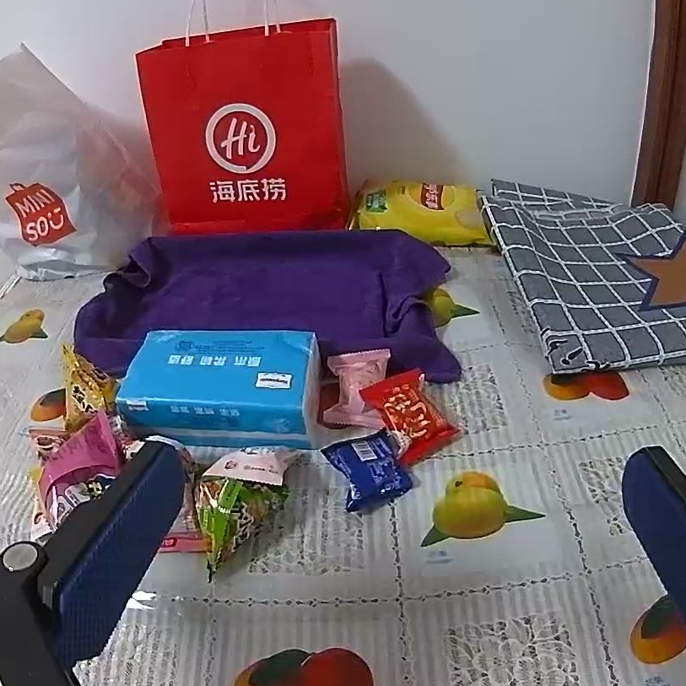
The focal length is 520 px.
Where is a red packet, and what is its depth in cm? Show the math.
Position in the image: (413, 414)
Edge pixels: (388, 376), (434, 453)
Apparent span = √((434 − 388)² + (453 − 376)²) = 90 px
Physical span ≈ 7.2 cm
Distance = focal length × physical span ÷ apparent span = 520 × 7.2 ÷ 90 = 41.6 cm
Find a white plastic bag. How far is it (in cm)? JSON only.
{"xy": [44, 182], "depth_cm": 50.0}
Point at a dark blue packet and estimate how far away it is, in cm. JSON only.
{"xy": [377, 473], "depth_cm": 35.7}
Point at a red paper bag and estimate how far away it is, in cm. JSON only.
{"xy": [246, 132], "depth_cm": 54.3}
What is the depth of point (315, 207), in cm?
59.9
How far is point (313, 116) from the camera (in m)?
0.534
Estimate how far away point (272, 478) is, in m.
0.322
